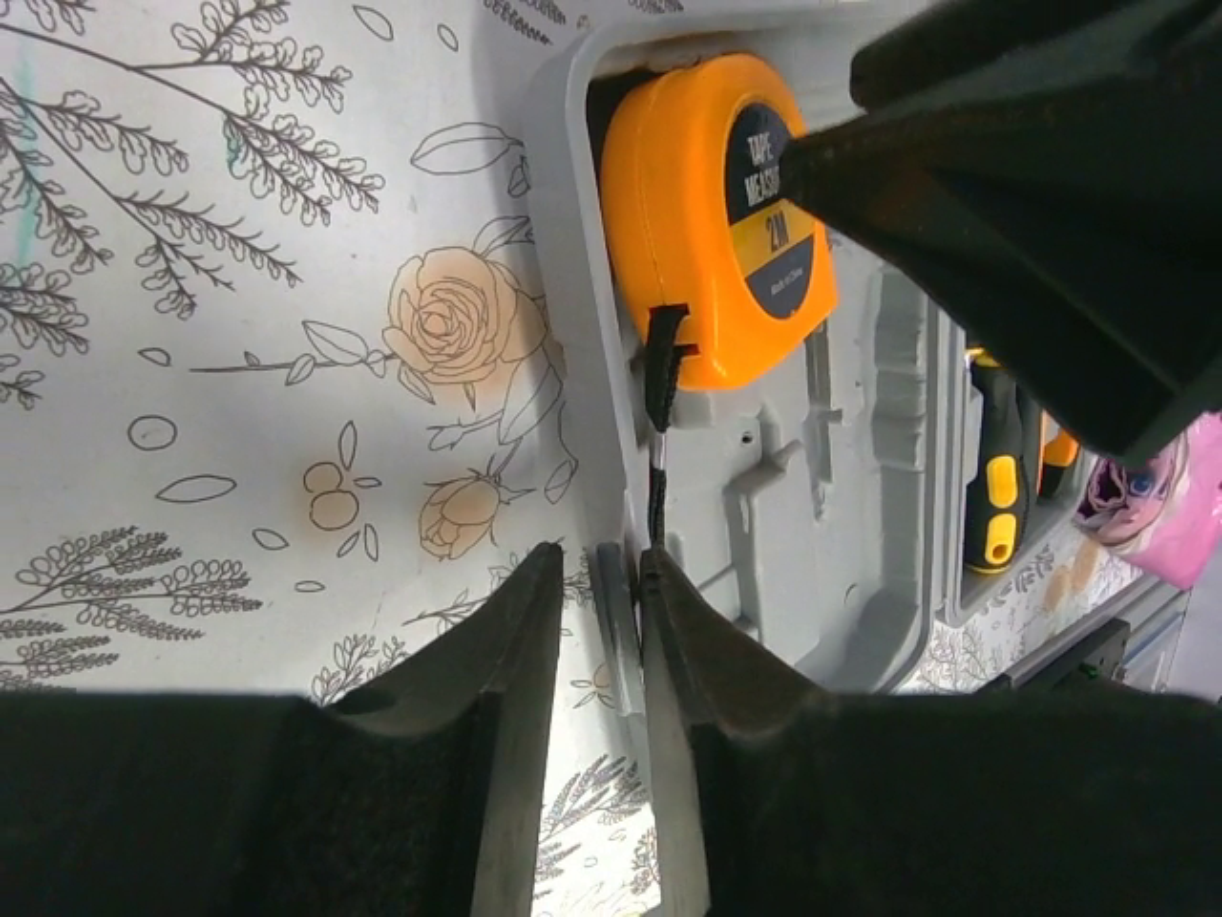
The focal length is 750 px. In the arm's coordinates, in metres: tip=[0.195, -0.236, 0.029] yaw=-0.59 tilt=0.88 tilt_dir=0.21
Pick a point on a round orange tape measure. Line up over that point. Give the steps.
Round orange tape measure: pixel (707, 237)
Going straight down, the gripper lands at: (535, 529)
Offset right in the picture: about 0.012 m
Offset up in the picture: about 0.062 m
Picture right, in the arm's axes = (cos(yaw), sin(yaw)) = (cos(-0.59), sin(-0.59)) = (0.831, -0.556)
Picture up, in the arm's axes = (-sin(yaw), cos(yaw)) = (0.556, 0.831)
Move = offset right * picture right + offset up * picture up = 0.012 * (0.831, -0.556) + 0.062 * (0.556, 0.831) = (0.044, 0.045) m
Target = tip + move = (0.195, -0.236) + (0.044, 0.045) = (0.239, -0.191) m
Length of the move = sqrt(0.044^2 + 0.045^2) = 0.063 m
Lined up before the move (within 0.02 m)? 0.063 >= 0.02, so no
